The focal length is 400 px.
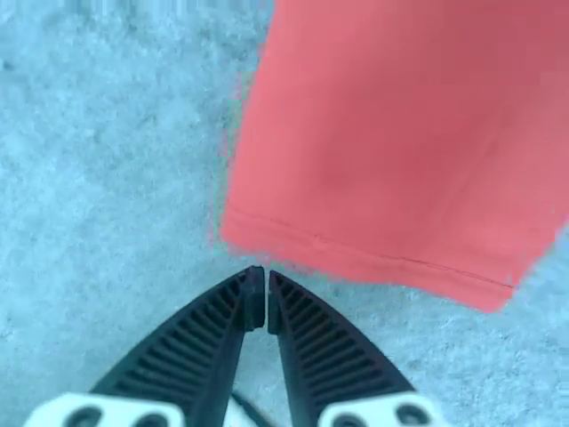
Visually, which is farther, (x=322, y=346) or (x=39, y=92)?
(x=39, y=92)

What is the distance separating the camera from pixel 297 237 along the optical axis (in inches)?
8.17

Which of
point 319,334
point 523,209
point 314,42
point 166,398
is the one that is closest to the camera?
point 166,398

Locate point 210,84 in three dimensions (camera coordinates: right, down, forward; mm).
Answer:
(-39, -60, 188)

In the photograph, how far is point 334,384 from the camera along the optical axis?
0.084m

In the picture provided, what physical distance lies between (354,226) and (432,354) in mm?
98

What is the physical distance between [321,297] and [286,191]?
0.216 feet

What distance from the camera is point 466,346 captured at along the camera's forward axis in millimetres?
235

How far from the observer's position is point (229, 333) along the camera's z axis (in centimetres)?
10.2

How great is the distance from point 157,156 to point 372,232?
0.113 metres

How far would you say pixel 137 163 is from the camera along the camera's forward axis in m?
0.197

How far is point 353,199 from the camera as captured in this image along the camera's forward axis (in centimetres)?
19.6

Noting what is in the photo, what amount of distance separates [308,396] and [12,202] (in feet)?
0.625

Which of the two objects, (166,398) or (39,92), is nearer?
(166,398)

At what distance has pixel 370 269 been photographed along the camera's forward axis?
8.60 inches

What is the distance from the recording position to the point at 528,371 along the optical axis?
241 millimetres

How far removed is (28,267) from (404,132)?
20.2 centimetres

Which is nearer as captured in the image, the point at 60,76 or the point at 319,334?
the point at 319,334

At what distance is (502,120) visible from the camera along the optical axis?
0.608 feet

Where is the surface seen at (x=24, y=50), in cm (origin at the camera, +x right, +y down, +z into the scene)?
(-12.1, -7.4, 18.0)

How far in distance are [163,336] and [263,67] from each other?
0.132 m

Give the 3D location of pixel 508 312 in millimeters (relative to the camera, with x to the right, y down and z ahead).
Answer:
(123, 56, 229)

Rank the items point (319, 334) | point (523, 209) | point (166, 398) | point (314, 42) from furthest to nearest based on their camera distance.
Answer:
point (523, 209)
point (314, 42)
point (319, 334)
point (166, 398)
